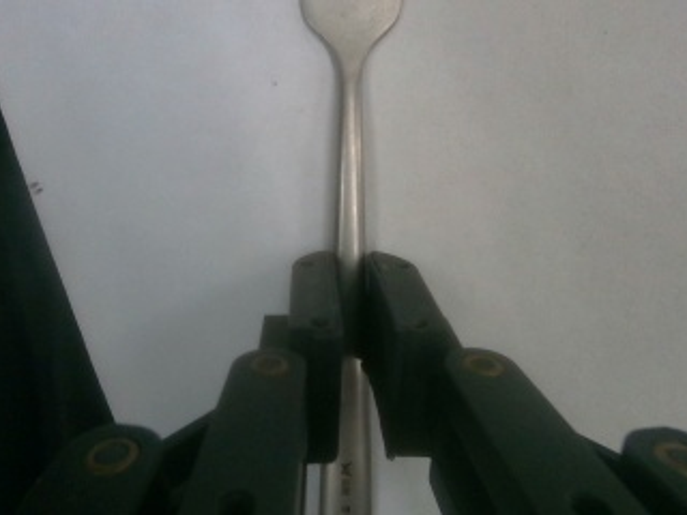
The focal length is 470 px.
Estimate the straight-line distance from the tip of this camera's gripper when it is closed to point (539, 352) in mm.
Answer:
49

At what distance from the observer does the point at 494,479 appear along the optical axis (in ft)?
0.18

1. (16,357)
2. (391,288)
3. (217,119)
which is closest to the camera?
(391,288)

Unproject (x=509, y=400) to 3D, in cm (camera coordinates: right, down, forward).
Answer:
(2.2, 1.9, 6.4)

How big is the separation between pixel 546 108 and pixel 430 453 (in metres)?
0.08

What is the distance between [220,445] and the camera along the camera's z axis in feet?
0.18

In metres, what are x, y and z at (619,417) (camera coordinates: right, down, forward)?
(0.067, 0.039, 0.118)

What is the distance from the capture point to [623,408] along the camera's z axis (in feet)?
0.39

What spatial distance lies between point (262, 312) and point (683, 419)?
0.345 feet

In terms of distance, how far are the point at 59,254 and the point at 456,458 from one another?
9.5 centimetres

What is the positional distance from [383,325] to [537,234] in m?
0.05

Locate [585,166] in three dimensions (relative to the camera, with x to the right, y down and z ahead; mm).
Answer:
(55, -21, 112)

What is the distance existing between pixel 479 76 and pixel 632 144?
39 mm

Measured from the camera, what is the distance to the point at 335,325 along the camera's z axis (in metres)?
0.08

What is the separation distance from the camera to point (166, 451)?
60mm

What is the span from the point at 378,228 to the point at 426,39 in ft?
0.14

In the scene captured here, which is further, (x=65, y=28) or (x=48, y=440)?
(x=48, y=440)

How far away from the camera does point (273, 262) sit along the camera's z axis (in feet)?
0.35

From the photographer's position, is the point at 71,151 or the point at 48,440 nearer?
the point at 71,151

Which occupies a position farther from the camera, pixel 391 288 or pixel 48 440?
pixel 48 440

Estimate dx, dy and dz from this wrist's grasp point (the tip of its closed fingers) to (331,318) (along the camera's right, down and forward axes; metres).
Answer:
(-0.002, 0.001, -0.036)

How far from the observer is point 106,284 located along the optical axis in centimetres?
10.6

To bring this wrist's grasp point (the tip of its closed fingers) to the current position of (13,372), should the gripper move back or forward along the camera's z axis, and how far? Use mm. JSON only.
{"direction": "forward", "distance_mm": 24}

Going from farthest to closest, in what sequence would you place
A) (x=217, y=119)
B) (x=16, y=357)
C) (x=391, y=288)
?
(x=16, y=357) → (x=217, y=119) → (x=391, y=288)

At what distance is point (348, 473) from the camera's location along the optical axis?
0.302 ft

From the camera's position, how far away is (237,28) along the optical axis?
10.3 cm

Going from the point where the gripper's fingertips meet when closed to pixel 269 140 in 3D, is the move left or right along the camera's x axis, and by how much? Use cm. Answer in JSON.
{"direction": "left", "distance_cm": 1.7}
